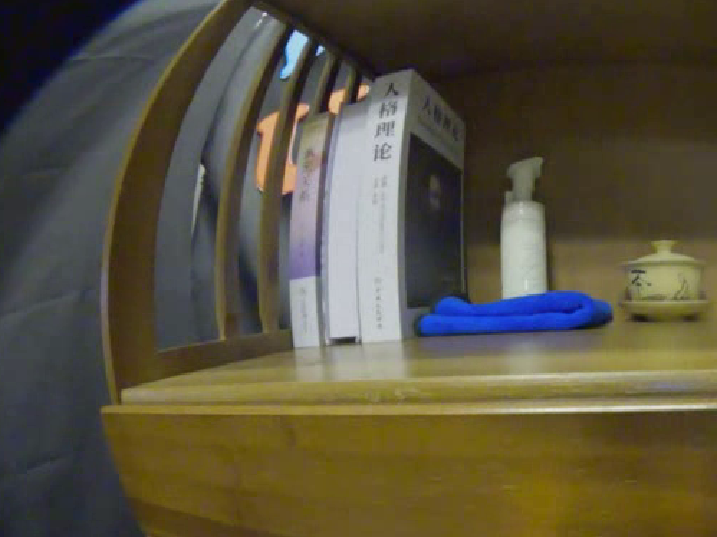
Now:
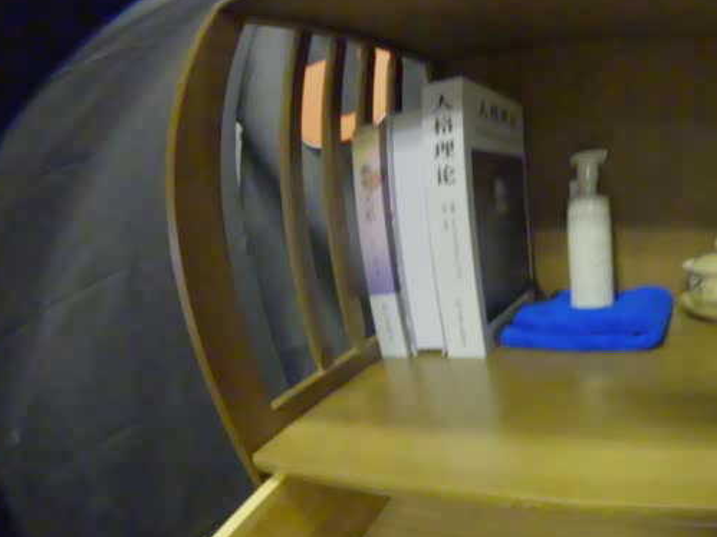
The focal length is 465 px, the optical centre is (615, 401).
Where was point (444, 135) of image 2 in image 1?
[387, 117]
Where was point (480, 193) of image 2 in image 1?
[414, 179]
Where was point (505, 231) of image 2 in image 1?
[436, 230]
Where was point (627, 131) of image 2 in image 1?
[566, 149]
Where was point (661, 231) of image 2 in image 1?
[599, 241]
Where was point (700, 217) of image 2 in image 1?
[638, 228]
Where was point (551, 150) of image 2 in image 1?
[490, 164]
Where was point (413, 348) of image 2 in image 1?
[326, 334]
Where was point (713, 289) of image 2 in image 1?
[652, 281]
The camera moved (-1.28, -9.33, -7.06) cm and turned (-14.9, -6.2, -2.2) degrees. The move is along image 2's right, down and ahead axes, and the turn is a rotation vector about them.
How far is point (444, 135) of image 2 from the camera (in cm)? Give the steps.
Match in image 1: (387, 117)
Lens distortion: too large to triangulate
Estimated depth ≈ 27.5 cm
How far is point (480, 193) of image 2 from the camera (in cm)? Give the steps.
Match in image 1: (414, 179)
Lens distortion: too large to triangulate
Estimated depth ≈ 32.9 cm
